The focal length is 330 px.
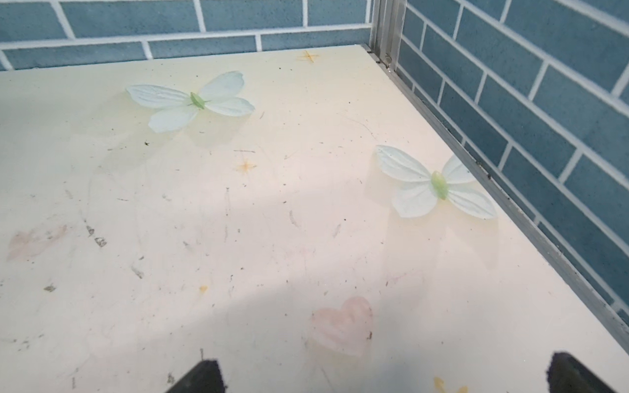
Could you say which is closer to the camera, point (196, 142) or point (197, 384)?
point (197, 384)

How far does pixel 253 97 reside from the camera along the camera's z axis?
14.65 inches

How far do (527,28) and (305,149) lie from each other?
0.23m

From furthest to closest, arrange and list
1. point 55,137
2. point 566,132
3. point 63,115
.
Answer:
point 63,115, point 55,137, point 566,132

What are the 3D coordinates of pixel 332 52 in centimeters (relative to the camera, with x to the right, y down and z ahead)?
(2.8, -18.5, 45.1)

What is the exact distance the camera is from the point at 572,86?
23.0 cm

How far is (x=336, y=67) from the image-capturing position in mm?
423

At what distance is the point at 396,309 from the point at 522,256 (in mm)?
111

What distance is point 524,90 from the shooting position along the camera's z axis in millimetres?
280

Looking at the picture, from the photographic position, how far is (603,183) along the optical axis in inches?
8.75

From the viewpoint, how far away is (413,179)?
28.9cm

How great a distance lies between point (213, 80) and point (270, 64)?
0.242 ft

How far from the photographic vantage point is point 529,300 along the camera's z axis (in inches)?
8.22

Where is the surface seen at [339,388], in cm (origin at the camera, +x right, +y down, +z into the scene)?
(1.5, 9.4, 18.0)

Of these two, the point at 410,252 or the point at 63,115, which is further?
the point at 63,115

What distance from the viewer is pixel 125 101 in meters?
0.36

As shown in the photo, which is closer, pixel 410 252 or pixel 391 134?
pixel 410 252

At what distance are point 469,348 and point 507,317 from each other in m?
0.04

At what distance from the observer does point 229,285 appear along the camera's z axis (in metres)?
0.22

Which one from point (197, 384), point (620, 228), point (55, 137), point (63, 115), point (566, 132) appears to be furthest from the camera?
point (63, 115)

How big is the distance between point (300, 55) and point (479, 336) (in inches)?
14.76

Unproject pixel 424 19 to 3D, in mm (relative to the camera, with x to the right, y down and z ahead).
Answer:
(149, -221, 418)

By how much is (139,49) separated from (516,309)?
455mm
